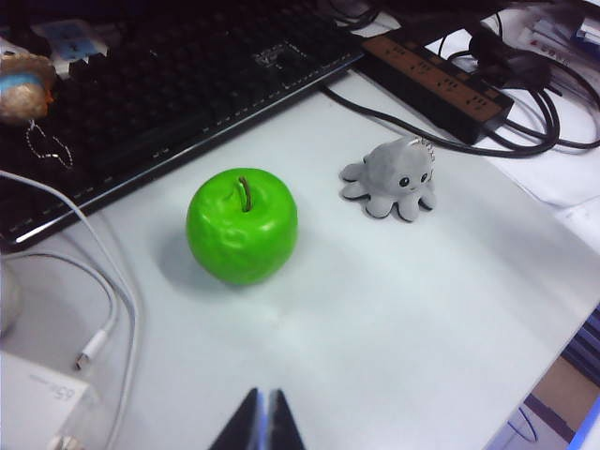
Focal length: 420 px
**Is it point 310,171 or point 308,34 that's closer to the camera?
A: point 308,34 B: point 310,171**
B

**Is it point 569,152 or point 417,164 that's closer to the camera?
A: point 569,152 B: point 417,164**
B

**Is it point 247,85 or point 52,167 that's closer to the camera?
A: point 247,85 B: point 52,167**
B

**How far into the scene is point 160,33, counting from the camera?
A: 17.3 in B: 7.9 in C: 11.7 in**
A

